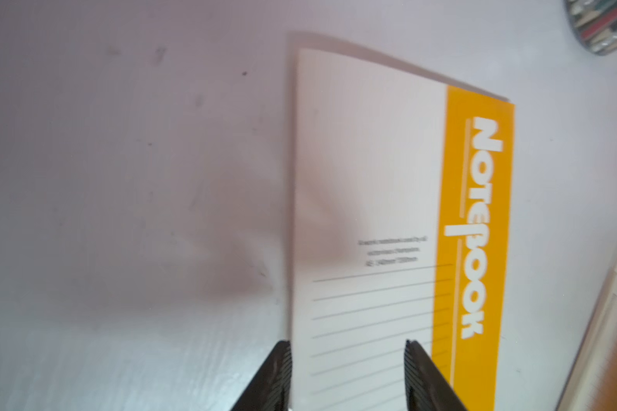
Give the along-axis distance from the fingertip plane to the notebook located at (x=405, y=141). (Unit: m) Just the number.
0.075
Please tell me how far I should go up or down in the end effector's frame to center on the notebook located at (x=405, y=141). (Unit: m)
up 0.056
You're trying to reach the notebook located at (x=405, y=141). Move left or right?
right
